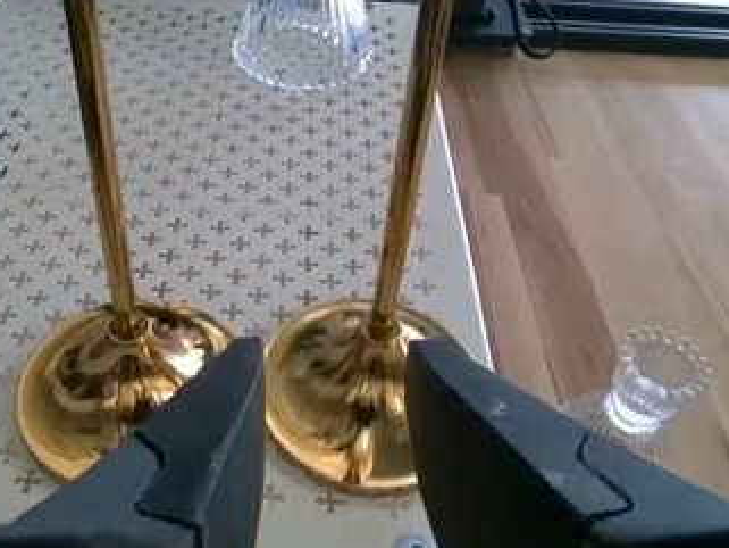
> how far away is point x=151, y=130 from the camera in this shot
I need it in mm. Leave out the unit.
307
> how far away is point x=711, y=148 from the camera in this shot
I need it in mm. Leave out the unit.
625
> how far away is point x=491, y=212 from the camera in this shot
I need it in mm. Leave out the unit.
538
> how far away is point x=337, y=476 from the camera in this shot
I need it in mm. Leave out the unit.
198
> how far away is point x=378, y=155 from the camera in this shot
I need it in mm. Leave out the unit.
309
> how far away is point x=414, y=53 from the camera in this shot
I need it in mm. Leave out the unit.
145
